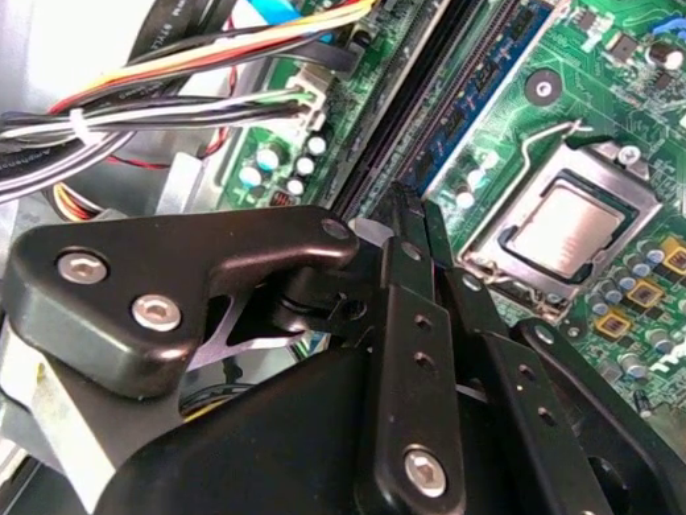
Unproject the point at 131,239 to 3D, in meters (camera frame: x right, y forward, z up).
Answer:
(-0.034, 0.087, 0.003)

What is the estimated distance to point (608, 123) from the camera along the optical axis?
0.170m

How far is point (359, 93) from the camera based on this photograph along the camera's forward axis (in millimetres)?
173

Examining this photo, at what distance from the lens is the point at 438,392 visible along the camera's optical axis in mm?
81

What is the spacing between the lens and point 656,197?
0.178 m

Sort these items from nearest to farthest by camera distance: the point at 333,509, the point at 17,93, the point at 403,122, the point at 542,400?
the point at 333,509
the point at 542,400
the point at 403,122
the point at 17,93

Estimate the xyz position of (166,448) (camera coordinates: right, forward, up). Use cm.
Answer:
(-2.1, 6.3, -2.3)

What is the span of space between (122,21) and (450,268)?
0.479ft

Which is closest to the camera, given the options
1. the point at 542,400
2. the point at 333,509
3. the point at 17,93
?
the point at 333,509

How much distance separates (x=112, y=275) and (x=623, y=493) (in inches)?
3.78

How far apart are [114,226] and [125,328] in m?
0.023

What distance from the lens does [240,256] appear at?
97 millimetres

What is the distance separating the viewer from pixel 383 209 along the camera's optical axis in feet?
0.611

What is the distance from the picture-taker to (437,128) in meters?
0.177

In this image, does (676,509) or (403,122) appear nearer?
(676,509)

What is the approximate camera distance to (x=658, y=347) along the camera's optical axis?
211 mm

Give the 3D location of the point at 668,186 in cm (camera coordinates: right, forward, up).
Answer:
(11.6, 17.9, 2.5)

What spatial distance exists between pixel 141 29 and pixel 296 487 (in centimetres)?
10.9

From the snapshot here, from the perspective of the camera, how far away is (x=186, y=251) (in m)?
0.091

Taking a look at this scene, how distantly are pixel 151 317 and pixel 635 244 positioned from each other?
7.01 inches

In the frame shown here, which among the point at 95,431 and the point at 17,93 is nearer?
the point at 95,431

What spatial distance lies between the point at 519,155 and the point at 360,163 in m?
0.055

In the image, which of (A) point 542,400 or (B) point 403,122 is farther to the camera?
(B) point 403,122
